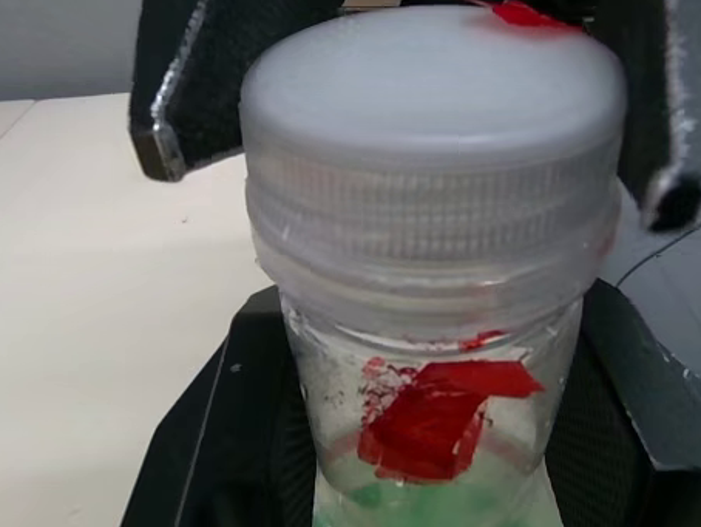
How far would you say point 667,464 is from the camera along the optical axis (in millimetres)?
55

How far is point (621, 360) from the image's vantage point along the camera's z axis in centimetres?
6.4

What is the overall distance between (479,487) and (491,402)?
0.015 m

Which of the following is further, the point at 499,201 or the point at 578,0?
the point at 578,0

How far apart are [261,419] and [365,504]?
0.069 ft

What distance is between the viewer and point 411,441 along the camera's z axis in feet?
0.205

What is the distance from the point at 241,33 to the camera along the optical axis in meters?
0.061

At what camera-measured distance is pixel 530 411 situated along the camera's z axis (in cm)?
6.5

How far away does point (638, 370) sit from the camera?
6.3 cm

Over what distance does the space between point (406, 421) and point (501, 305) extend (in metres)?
0.016

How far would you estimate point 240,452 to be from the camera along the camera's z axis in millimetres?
59

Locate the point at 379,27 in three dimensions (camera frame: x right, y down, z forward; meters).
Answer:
(0.003, -0.024, 0.060)

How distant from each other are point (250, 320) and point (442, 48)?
0.123ft

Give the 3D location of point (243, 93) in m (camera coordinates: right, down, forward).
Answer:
(-0.011, -0.017, 0.059)

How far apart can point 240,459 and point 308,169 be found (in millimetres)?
28

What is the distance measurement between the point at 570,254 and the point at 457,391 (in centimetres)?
1.7

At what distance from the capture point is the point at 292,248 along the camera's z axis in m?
0.056

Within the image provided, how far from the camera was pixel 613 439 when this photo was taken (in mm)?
60

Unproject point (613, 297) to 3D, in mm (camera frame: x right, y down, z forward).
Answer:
(31, 4, 72)

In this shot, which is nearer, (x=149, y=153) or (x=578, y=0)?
(x=149, y=153)

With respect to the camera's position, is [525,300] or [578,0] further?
[578,0]
